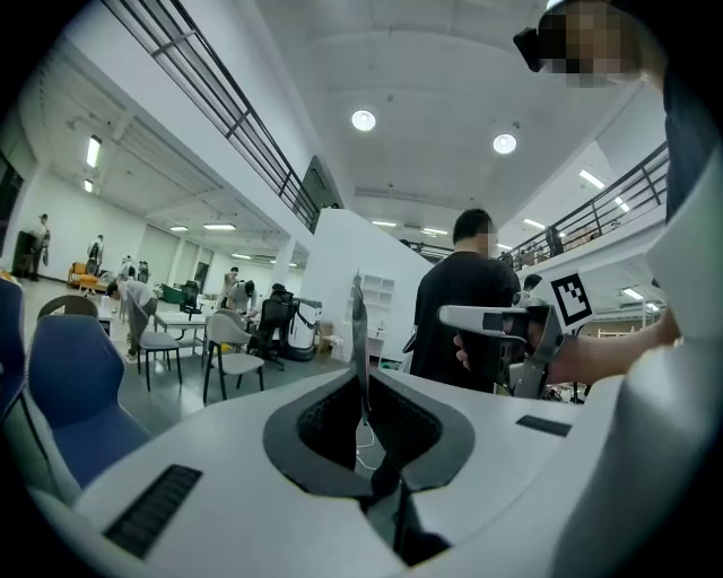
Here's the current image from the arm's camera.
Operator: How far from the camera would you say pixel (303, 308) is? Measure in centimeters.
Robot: 317.2 centimeters.
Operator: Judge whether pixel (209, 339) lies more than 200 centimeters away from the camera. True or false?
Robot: False.
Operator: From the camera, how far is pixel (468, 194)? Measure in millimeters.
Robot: 5909 millimeters.
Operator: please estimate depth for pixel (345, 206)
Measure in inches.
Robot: 295.4 inches.
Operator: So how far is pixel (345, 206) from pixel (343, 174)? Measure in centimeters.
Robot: 156.4 centimeters.
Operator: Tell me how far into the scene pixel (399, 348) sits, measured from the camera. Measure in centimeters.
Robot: 408.5 centimeters.
